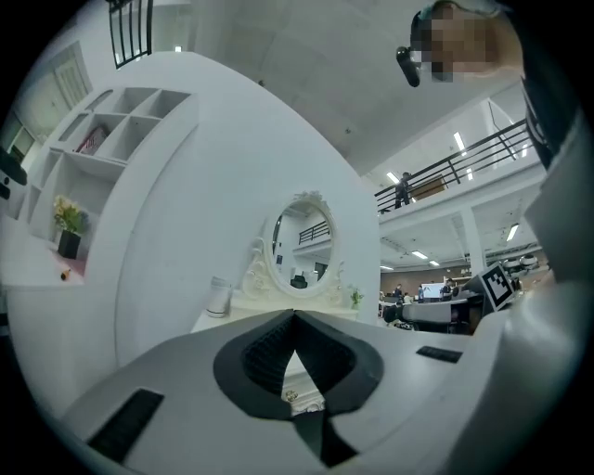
distance from camera to point (387, 146)? Answer: Approx. 3.73 m.
distance from camera to point (401, 257)? Answer: Approx. 4.78 m.
distance from camera to point (355, 147)? Answer: Approx. 4.17 m.
distance from camera to point (412, 207)? Answer: Approx. 2.64 m.
